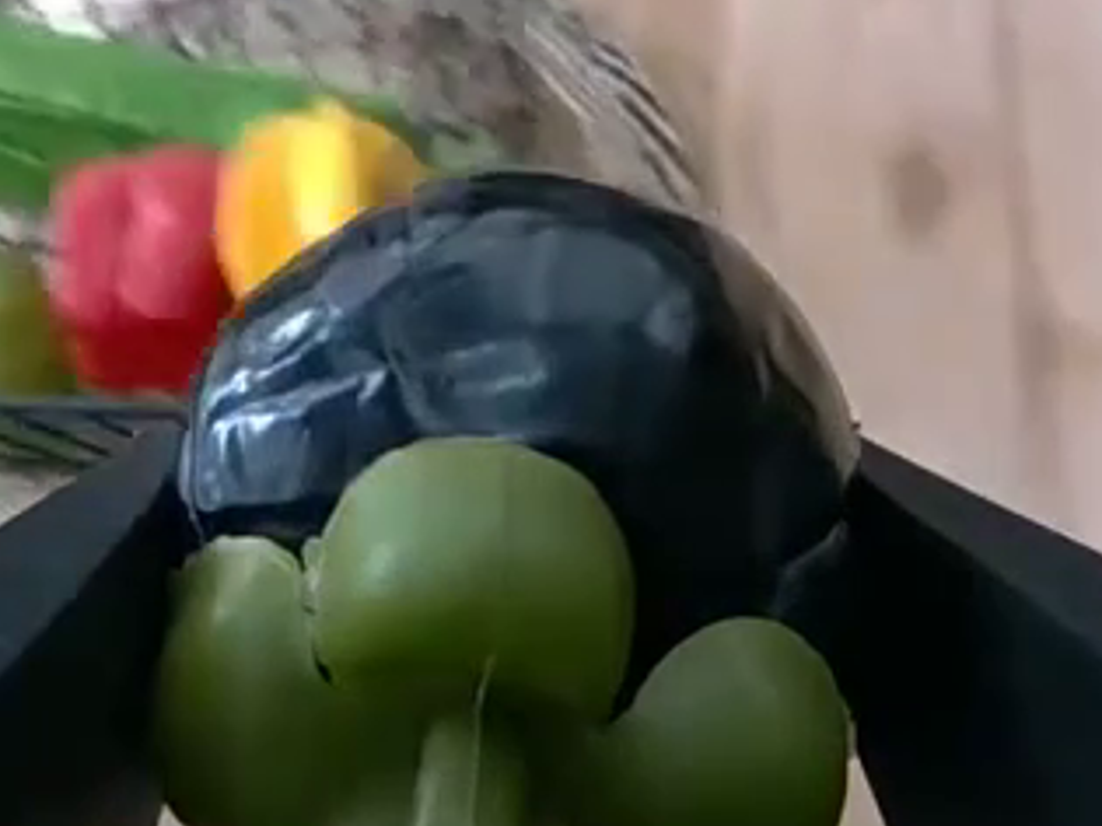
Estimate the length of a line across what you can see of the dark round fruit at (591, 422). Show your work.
Physical span ~ 4.9 cm
Edge pixels: (244, 318), (840, 497)
Apparent span = sqrt((840 - 244)**2 + (497 - 318)**2) = 622 px
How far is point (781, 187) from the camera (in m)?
0.389
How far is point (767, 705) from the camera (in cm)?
7.5
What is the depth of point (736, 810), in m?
0.074
